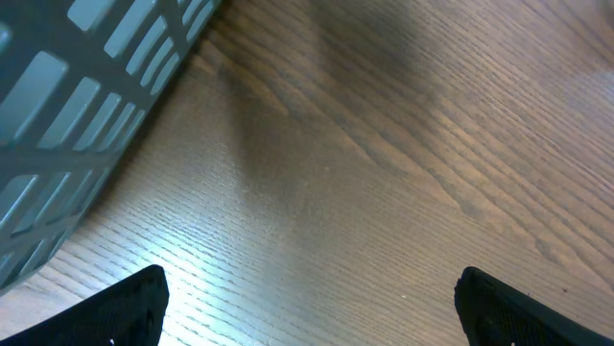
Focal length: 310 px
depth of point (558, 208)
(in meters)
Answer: 0.278 m
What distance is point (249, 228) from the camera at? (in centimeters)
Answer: 22.8 cm
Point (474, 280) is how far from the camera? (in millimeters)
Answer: 86 mm
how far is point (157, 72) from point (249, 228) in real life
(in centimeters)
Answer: 11.8 cm
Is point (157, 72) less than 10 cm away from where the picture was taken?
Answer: Nope
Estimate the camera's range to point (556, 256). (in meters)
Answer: 0.277 m
